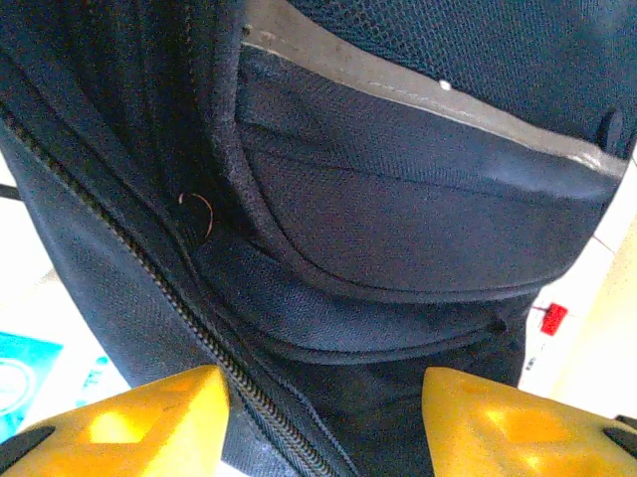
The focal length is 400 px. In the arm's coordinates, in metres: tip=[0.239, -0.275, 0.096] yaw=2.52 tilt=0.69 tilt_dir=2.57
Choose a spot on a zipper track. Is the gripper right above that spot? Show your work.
Zipper track: pixel (297, 444)
Spot straight below the gripper: (264, 331)
Offset right in the picture ≈ -0.008 m (measured parallel to the ground, though from here the point appears right of the landing spot)
Offset up in the picture ≈ -0.014 m
Picture right, in the arm's axes = (cos(yaw), sin(yaw)) = (cos(2.52), sin(2.52)) = (-0.813, 0.582)
Picture up, in the arm's axes = (-sin(yaw), cos(yaw)) = (-0.582, -0.813)
Move = offset right × picture right + offset up × picture up = -0.008 × (-0.813, 0.582) + (-0.014) × (-0.582, -0.813) = (0.015, 0.007) m
Target = tip + move = (0.239, -0.275) + (0.015, 0.007) = (0.254, -0.268) m
Distance to move = √(0.015² + 0.007²) = 0.017 m
Lined up (within 0.02 m)? 0.017 < 0.02, so yes
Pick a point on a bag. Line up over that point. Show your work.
Bag: pixel (323, 199)
Spot straight below the gripper: (264, 331)
Offset right in the picture ≈ 0.024 m
Offset up in the picture ≈ 0.034 m
Picture right, in the arm's axes = (cos(yaw), sin(yaw)) = (cos(2.52), sin(2.52)) = (-0.813, 0.582)
Picture up, in the arm's axes = (-sin(yaw), cos(yaw)) = (-0.582, -0.813)
Move = offset right × picture right + offset up × picture up = 0.024 × (-0.813, 0.582) + 0.034 × (-0.582, -0.813) = (-0.039, -0.014) m
Target = tip + move = (0.239, -0.275) + (-0.039, -0.014) = (0.200, -0.289) m
Distance to move = √((-0.039)² + (-0.014)²) = 0.041 m
Lined up before the move (within 0.02 m)? 0.041 ≥ 0.02, so no
